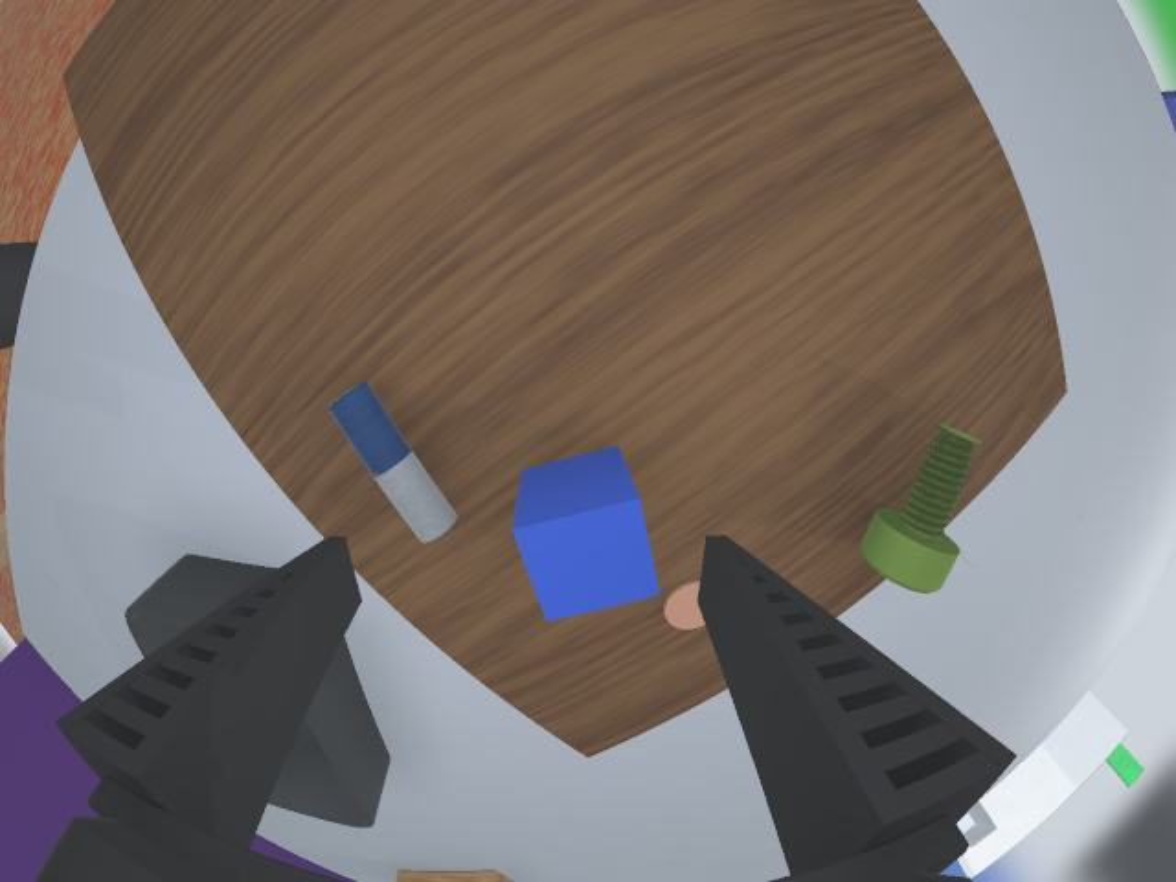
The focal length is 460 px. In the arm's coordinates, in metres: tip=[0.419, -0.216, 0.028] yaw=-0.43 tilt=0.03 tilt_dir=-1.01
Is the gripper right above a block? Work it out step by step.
Block: pixel (583, 535)
Where the gripper would land: (525, 539)
Offset right in the picture ≈ 0.014 m
Offset up in the picture ≈ 0.001 m
Picture right, in the arm's axes = (cos(yaw), sin(yaw)) = (cos(-0.43), sin(-0.43)) = (0.909, -0.417)
Picture up, in the arm's axes = (-sin(yaw), cos(yaw)) = (0.417, 0.909)
Move = offset right · picture right + offset up · picture up = 0.014 · (0.909, -0.417) + 0.001 · (0.417, 0.909) = (0.013, -0.005) m
New position = tip + move = (0.419, -0.216) + (0.013, -0.005) = (0.432, -0.221) m
Distance to move = √(0.013² + (-0.005)²) = 0.014 m
Lined up (within 0.02 m)? 0.014 < 0.02, so yes
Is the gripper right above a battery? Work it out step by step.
Battery: pixel (392, 462)
Where the gripper would land: (525, 539)
Offset right in the picture ≈ -0.039 m
Offset up in the picture ≈ 0.011 m
Picture right, in the arm's axes = (cos(yaw), sin(yaw)) = (cos(-0.43), sin(-0.43)) = (0.909, -0.417)
Picture up, in the arm's axes = (-sin(yaw), cos(yaw)) = (0.417, 0.909)
Move = offset right · picture right + offset up · picture up = -0.039 · (0.909, -0.417) + 0.011 · (0.417, 0.909) = (-0.031, 0.026) m
New position = tip + move = (0.419, -0.216) + (-0.031, 0.026) = (0.388, -0.190) m
Distance to move = √((-0.031)² + 0.026²) = 0.040 m
Lined up (within 0.02 m)? 0.040 ≥ 0.02, so no
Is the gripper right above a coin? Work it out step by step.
Coin: pixel (684, 607)
Where the gripper would land: (525, 539)
Offset right in the picture ≈ 0.053 m
Offset up in the picture ≈ -0.053 m
Picture right, in the arm's axes = (cos(yaw), sin(yaw)) = (cos(-0.43), sin(-0.43)) = (0.909, -0.417)
Picture up, in the arm's axes = (-sin(yaw), cos(yaw)) = (0.417, 0.909)
Move = offset right · picture right + offset up · picture up = 0.053 · (0.909, -0.417) + (-0.053) · (0.417, 0.909) = (0.026, -0.070) m
New position = tip + move = (0.419, -0.216) + (0.026, -0.070) = (0.445, -0.286) m
Distance to move = √(0.026² + (-0.070)²) = 0.075 m
Lined up (within 0.02 m)? 0.075 ≥ 0.02, so no
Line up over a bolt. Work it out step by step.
Bolt: pixel (919, 530)
Where the gripper would land: (525, 539)
Offset right in the picture ≈ 0.133 m
Offset up in the picture ≈ -0.017 m
Picture right, in the arm's axes = (cos(yaw), sin(yaw)) = (cos(-0.43), sin(-0.43)) = (0.909, -0.417)
Picture up, in the arm's axes = (-sin(yaw), cos(yaw)) = (0.417, 0.909)
Move = offset right · picture right + offset up · picture up = 0.133 · (0.909, -0.417) + (-0.017) · (0.417, 0.909) = (0.114, -0.071) m
New position = tip + move = (0.419, -0.216) + (0.114, -0.071) = (0.533, -0.287) m
Distance to move = √(0.114² + (-0.071)²) = 0.134 m
Lined up before moving (within 0.02 m)? 0.134 ≥ 0.02, so no
